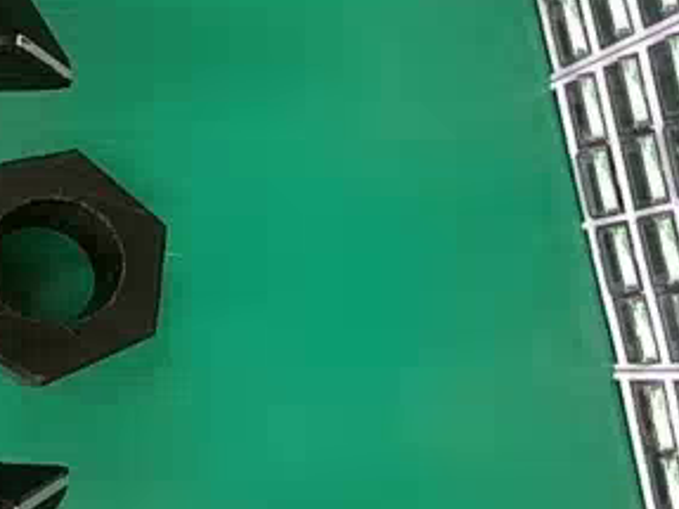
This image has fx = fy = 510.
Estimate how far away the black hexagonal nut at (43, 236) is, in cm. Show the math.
Real size ≈ 9.1 cm
Edges: (29, 384), (52, 156)
Apparent size = √((52 − 29)² + (384 − 156)²) = 229 px
Distance from the camera = focal length × real size ÷ apparent size = 510 × 9.1 ÷ 229 = 20.3 cm
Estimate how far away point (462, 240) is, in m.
0.44
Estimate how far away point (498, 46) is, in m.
0.52
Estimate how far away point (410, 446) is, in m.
0.37
